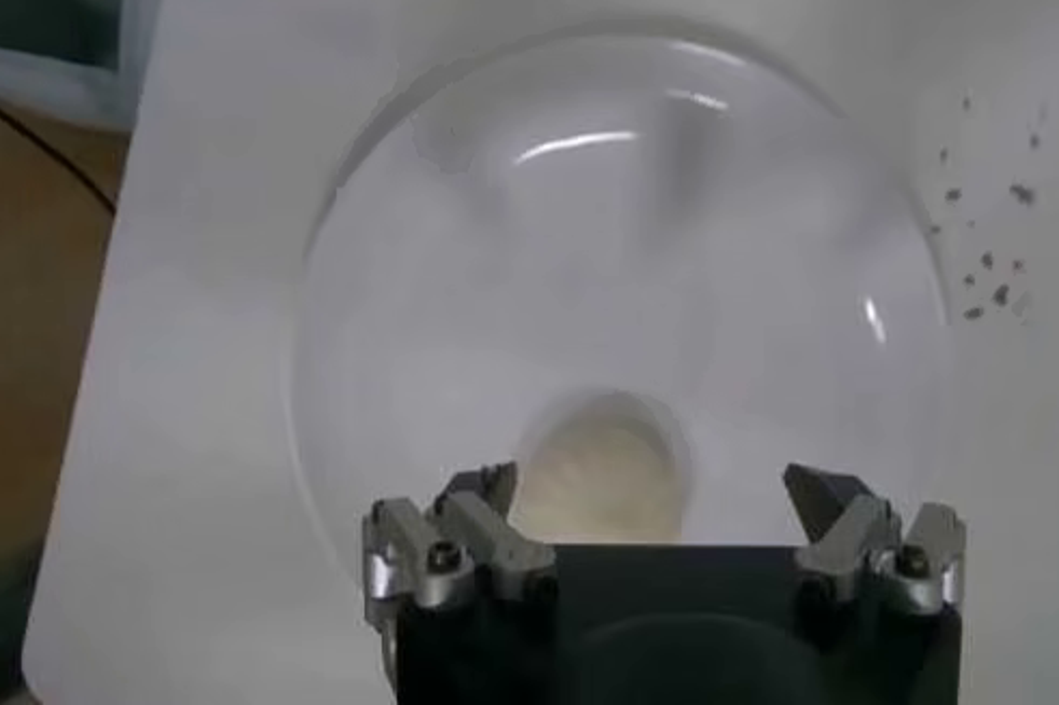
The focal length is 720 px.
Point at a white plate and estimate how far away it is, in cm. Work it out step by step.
Location: (620, 220)
Opposite edges: (303, 305), (934, 279)
Size in pixels = √((934 − 303)² + (305 − 279)²) = 632 px
Actual size ≈ 30.6 cm
Depth = focal length × actual size / size in pixels = 720 × 30.6 / 632 = 34.9 cm
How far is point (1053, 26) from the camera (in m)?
0.388
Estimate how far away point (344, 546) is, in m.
0.329
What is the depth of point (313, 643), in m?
0.346
